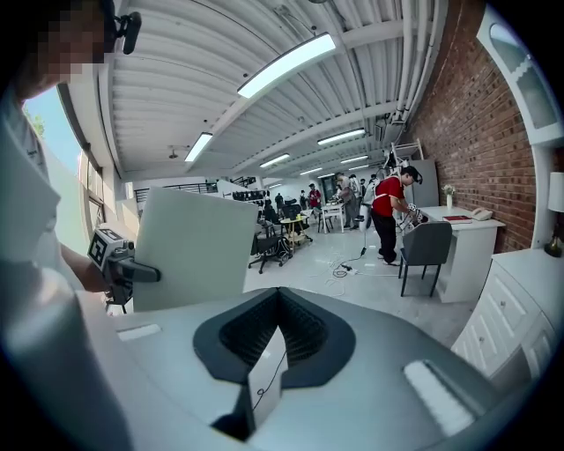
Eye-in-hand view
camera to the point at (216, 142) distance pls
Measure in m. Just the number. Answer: 2.84
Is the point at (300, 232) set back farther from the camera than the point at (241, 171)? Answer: nope
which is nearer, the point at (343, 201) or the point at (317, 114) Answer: point at (317, 114)
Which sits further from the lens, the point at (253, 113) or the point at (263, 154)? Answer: point at (263, 154)
